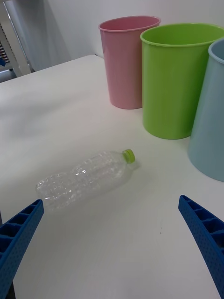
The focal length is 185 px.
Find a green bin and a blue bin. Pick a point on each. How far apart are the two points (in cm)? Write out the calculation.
Green bin: at (177, 79), depth ≈ 36.0 cm
Blue bin: at (211, 116), depth ≈ 31.2 cm
Gap across the image ≈ 9.4 cm
Depth gap = 36.0 − 31.2 = 4.8 cm
Straight-line distance = √(gap across the image² + depth gap²) = √(9.4² + 4.8²) = 10.6 cm
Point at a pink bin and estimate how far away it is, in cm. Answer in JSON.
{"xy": [126, 60], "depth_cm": 47.2}
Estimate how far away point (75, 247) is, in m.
0.31
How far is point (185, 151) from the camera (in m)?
0.44
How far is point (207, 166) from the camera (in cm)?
37.0
